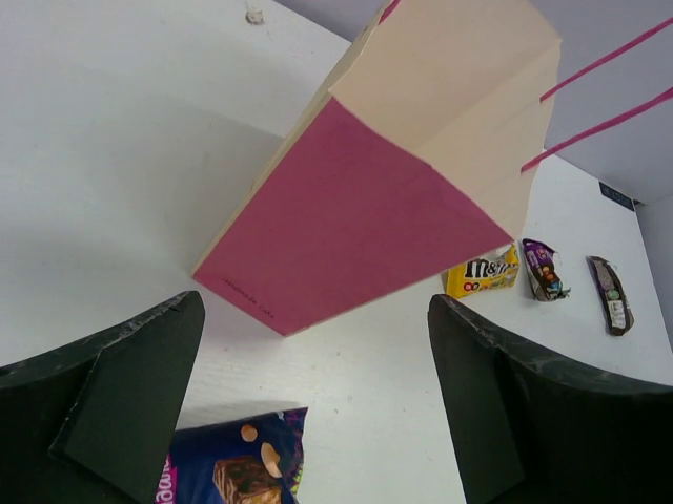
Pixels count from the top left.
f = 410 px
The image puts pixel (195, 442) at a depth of 28.5 cm.
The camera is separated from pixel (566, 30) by 56.6 cm.
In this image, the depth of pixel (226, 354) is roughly 37.2 cm.
